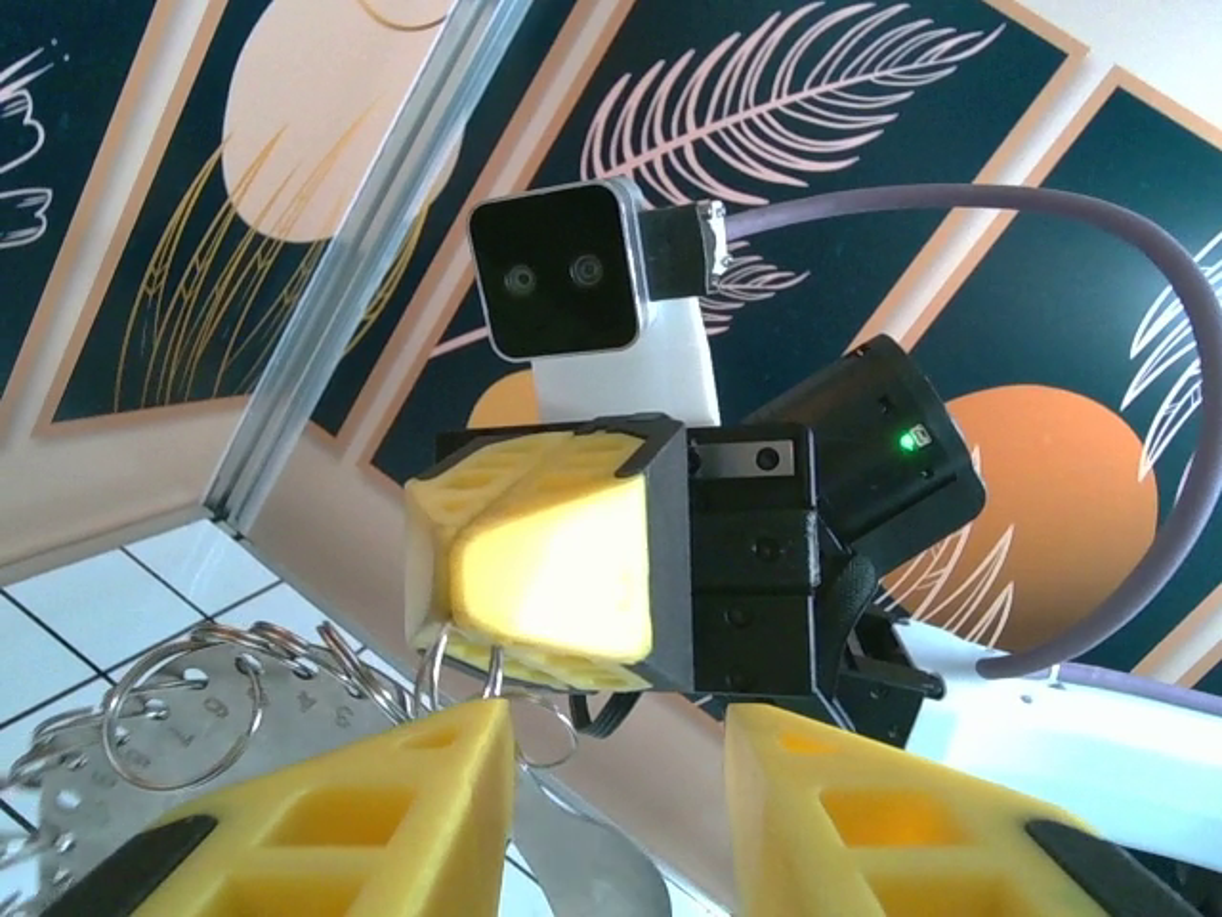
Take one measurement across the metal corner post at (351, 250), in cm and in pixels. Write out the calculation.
Physical span: about 5.2 cm
Edge pixels: (332, 240), (386, 268)
Apparent span = sqrt((386 - 332)^2 + (268 - 240)^2) = 61 px
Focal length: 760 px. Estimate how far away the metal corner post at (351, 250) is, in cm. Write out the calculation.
Depth = focal length * physical span / apparent span = 760 * 5.2 / 61 = 64.8 cm
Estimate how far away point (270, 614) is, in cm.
65.8
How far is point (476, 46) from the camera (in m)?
0.625
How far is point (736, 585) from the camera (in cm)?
18.7
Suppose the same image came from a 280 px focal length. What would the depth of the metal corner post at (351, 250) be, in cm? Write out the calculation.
Depth = focal length * physical span / apparent span = 280 * 5.2 / 61 = 23.9 cm
